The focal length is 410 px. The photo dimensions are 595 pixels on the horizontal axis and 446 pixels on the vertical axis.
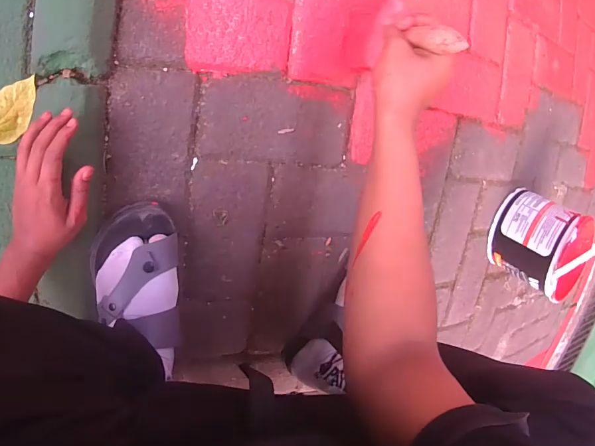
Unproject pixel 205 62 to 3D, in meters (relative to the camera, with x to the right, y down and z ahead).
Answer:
(-0.103, -0.186, 0.439)

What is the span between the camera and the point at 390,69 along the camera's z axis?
0.367 m

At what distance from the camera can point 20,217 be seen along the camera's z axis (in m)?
0.359

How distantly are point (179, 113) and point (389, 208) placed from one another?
262 mm

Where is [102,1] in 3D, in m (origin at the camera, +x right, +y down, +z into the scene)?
(-0.199, -0.236, 0.350)

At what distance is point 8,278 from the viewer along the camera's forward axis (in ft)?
1.140

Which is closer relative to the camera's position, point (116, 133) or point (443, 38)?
point (443, 38)

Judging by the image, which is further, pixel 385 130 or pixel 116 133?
pixel 116 133

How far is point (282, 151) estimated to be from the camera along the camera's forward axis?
0.523m

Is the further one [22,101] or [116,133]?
[116,133]

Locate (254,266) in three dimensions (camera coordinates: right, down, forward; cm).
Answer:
(-6.1, 6.2, 57.5)

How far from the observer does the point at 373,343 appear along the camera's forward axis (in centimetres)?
34.7

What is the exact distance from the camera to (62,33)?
0.341 metres

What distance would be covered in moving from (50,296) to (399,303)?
41.6cm

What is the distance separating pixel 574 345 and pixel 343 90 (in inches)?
67.47

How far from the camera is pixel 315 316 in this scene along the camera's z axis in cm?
66.9

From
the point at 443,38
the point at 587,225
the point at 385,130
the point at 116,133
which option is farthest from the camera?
the point at 587,225

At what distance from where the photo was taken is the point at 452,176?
67.3 centimetres

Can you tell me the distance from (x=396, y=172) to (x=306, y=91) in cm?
19.7

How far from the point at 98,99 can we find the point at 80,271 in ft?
0.701

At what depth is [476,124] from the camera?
0.660 m

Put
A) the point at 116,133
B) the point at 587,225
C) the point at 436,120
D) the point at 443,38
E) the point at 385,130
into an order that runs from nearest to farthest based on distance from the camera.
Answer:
1. the point at 443,38
2. the point at 385,130
3. the point at 116,133
4. the point at 436,120
5. the point at 587,225

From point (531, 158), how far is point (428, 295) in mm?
592
